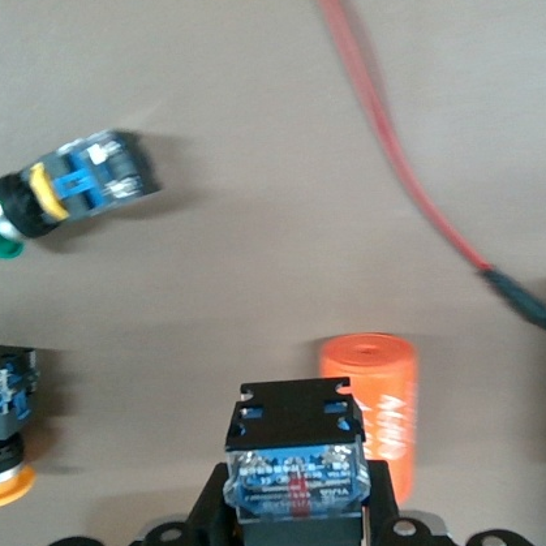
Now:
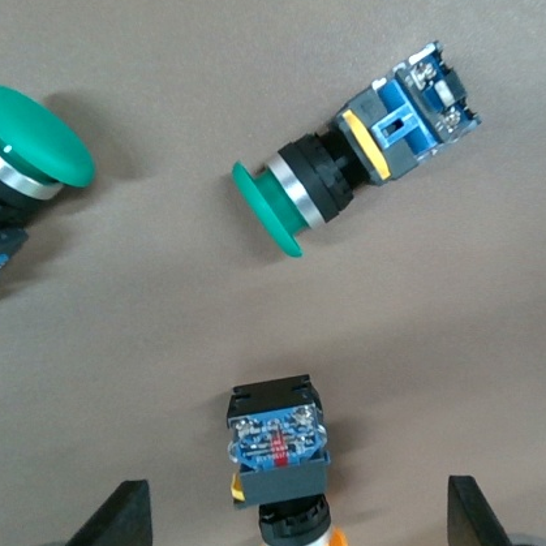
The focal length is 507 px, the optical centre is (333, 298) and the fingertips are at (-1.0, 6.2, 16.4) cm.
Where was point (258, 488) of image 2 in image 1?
out of view
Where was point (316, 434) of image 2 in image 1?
[2, 393]
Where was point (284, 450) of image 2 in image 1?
out of view
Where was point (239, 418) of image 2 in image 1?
out of view
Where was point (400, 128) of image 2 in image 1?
[78, 185]
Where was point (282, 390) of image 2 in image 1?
out of view
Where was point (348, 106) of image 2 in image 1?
[39, 161]
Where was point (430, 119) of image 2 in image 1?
[105, 183]
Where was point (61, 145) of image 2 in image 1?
out of view
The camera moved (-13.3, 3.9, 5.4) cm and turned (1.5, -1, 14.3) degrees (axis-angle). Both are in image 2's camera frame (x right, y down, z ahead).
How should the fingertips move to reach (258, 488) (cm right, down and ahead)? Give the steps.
Same point in image 1: out of view, so can't triangulate
Estimated depth ≈ 19.0 cm
Right of the camera = (x − centre x) × depth / focal length = (258 − 333) × 19.0 / 507 = -2.8 cm
Down from the camera = (y − centre y) × depth / focal length = (488 − 298) × 19.0 / 507 = 7.1 cm
From the fingertips = (right, down, depth) − fingertips = (-2.8, 7.1, 19.0) − (-1.0, 6.2, 16.4) = (-1.8, 0.9, 2.6) cm
Between the fingers? no
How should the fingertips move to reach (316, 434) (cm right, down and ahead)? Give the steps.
Same point in image 1: (2, 393)
Lens distortion: small
Without the rotation = (2, 393) rotated by (-1.5, 1, -14.3) degrees = (47, 483)
Disparity in x = 47 − 316 = -269 px
Pixels from centre = 47 − 333 = -286 px
Depth = (focal length × move right − pixels from centre × move ahead) / disparity = (507 × (-13.3) − (-286) × 5.4) / (-269) = (-6743.1 − (-1544.4)) / (-269) = -5198.7 / (-269) = 19.3 cm
Right of the camera = (x − centre x) × depth / focal length = (316 − 333) × 19.3 / 507 = -0.6 cm
Down from the camera = (y − centre y) × depth / focal length = (434 − 298) × 19.3 / 507 = 5.2 cm
From the fingertips = (right, down, depth) − fingertips = (-0.6, 5.2, 19.3) − (-1.0, 6.2, 16.4) = (0.4, -1.0, 2.9) cm
Between the fingers? no
